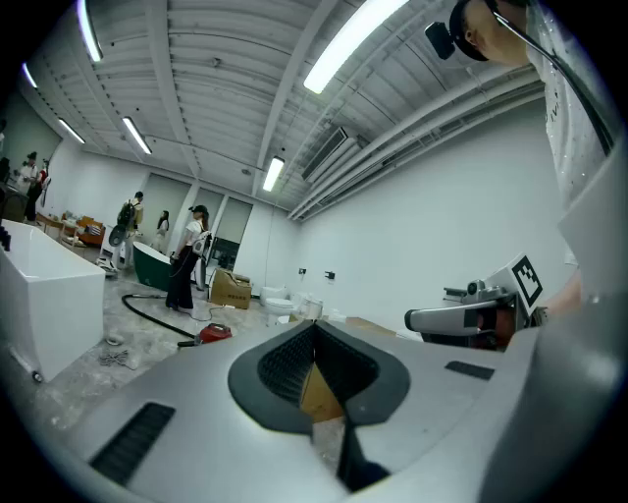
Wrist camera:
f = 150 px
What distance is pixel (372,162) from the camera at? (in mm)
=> roughly 1712 mm
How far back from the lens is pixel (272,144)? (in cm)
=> roughly 217.4 cm
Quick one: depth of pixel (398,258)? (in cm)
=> roughly 137.7 cm
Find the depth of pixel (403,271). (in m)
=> roughly 1.290 m
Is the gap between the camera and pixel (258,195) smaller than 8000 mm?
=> yes
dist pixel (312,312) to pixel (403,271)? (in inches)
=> roughly 37.2 in
